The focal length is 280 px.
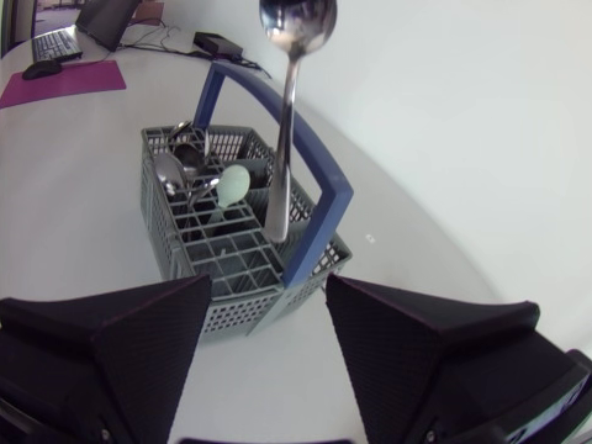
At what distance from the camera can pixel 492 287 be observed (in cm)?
57.3

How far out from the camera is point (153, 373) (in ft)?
0.199

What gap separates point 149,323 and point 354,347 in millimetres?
62

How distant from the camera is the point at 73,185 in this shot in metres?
0.306

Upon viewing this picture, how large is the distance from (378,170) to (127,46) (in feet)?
3.149

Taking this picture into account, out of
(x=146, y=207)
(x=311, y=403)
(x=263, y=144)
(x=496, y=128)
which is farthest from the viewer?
(x=496, y=128)

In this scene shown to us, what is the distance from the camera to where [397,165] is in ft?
2.329

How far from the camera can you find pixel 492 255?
567 mm

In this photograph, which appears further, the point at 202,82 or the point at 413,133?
the point at 202,82

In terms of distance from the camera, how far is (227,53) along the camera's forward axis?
0.916 meters

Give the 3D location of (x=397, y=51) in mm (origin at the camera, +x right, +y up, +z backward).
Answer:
(280, 444, -608)

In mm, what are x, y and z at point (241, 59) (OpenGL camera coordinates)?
(-204, 632, -948)

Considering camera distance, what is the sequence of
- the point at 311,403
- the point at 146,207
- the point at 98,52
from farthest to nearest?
the point at 98,52 → the point at 146,207 → the point at 311,403

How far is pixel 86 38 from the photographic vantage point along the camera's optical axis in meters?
0.693

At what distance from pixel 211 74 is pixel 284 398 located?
1.135 feet

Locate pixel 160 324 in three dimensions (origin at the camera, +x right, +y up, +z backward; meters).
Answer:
(-0.036, -0.028, -0.066)

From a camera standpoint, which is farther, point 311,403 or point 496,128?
point 496,128

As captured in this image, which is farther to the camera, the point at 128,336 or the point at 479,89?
the point at 479,89

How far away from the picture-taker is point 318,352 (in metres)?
0.305

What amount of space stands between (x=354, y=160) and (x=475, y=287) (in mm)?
438

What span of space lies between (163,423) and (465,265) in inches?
27.09

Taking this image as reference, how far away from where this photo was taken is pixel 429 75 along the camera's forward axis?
57.3cm

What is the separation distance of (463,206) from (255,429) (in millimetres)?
637
